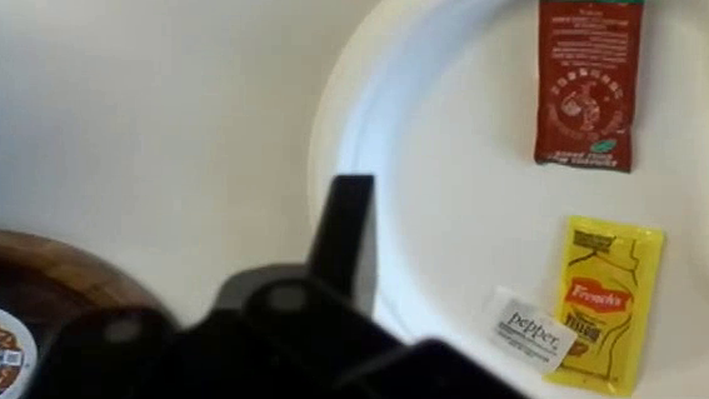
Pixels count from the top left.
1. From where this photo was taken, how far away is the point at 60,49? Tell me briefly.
15.8 inches or so.
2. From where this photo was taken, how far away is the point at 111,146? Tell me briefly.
16.3 inches or so.
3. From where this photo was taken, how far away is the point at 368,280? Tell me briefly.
5.7 inches or so.
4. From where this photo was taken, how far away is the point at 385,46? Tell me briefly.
13.2 inches or so.
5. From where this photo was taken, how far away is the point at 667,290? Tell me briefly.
14.4 inches or so.
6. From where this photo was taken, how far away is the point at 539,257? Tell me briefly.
14.8 inches or so.
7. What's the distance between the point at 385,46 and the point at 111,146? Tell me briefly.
Straight line: 5.7 inches.
